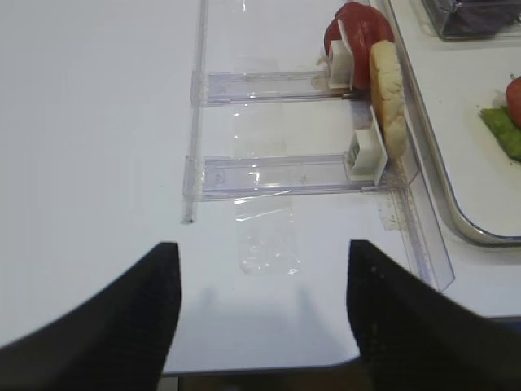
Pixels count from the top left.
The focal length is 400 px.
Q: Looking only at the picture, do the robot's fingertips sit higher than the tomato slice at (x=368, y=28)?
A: no
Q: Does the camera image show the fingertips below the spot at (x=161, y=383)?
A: no
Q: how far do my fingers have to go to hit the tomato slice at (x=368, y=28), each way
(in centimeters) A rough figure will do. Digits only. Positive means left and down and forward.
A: [-9, -6, 25]
